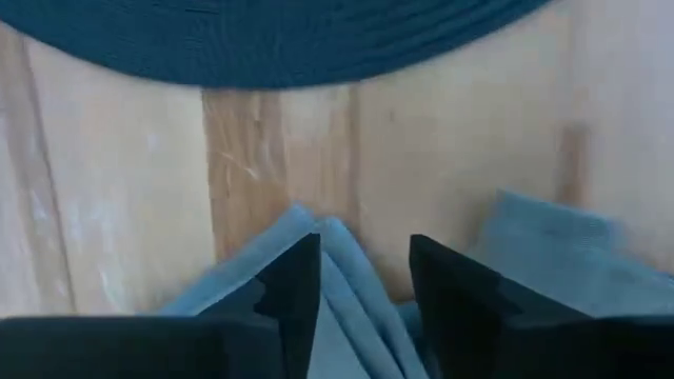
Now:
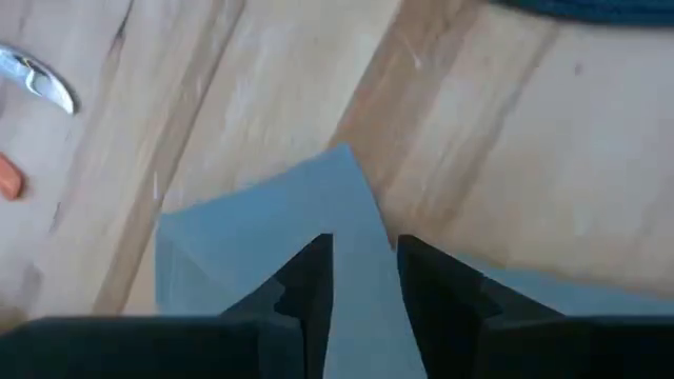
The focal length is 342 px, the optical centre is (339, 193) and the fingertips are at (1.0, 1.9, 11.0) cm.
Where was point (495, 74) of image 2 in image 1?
[326, 149]
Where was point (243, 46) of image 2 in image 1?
[81, 233]
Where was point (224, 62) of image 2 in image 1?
[71, 251]
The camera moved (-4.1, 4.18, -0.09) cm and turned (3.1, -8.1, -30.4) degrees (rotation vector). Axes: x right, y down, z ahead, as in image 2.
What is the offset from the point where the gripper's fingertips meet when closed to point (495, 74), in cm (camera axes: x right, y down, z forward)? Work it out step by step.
Match in image 1: (326, 149)
Lens distortion: small
Corrected for the turn = (326, 149) rotated by (-3.1, 8.1, 30.4) degrees = (392, 179)
Disparity in y = 179 − 74 = 105 px
Pixels from centre = 179 − 193 = -14 px
Depth = (focal length × move down − pixels from centre × move ahead) / disparity = (342 × 4.18 − (-14) × (-0.09)) / 105 = (1429.56 − 1.26) / 105 = 1428.3 / 105 = 13.6 cm
Right of the camera = (x − centre x) × depth / focal length = (495 − 339) × 13.6 / 342 = 6.2 cm
Down from the camera = (y − centre y) × depth / focal length = (74 − 193) × 13.6 / 342 = -4.7 cm
From the fingertips = (right, down, depth) − fingertips = (6.2, -4.7, 13.6) − (1.0, 1.9, 11.0) = (5.2, -6.6, 2.6) cm
Between the fingers? no
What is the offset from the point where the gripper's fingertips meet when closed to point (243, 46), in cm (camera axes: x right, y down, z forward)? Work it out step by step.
Match in image 1: (81, 233)
Lens distortion: small
Corrected for the turn = (81, 233) rotated by (-3.1, 8.1, 30.4) degrees = (158, 134)
Disparity in y = 134 − 46 = 88 px
Pixels from centre = 134 − 193 = -59 px
Depth = (focal length × move down − pixels from centre × move ahead) / disparity = (342 × 4.18 − (-59) × (-0.09)) / 88 = (1429.56 − 5.31) / 88 = 1424.25 / 88 = 16.2 cm
Right of the camera = (x − centre x) × depth / focal length = (243 − 339) × 16.2 / 342 = -4.5 cm
Down from the camera = (y − centre y) × depth / focal length = (46 − 193) × 16.2 / 342 = -7.0 cm
From the fingertips = (right, down, depth) − fingertips = (-4.5, -7.0, 16.2) − (1.0, 1.9, 11.0) = (-5.5, -8.9, 5.2) cm
Between the fingers? no
